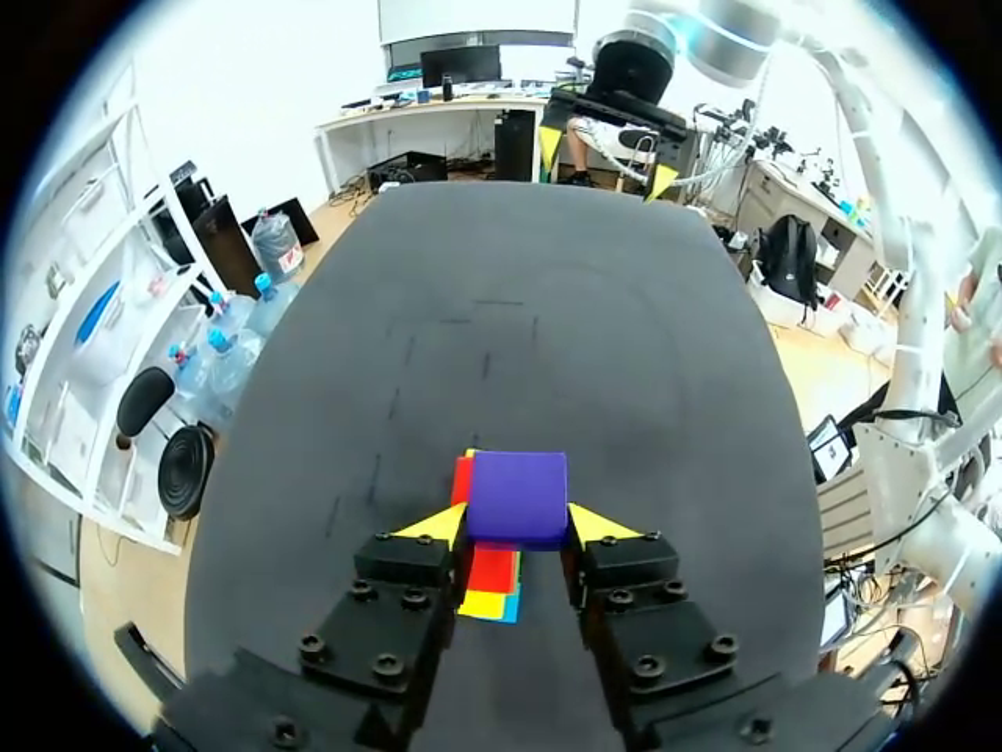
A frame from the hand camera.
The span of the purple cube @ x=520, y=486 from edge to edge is 0.030 m.
